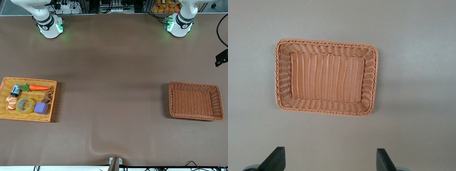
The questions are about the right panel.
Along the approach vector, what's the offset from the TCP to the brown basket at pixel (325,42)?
approximately 14.3 in
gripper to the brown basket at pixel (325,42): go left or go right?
left
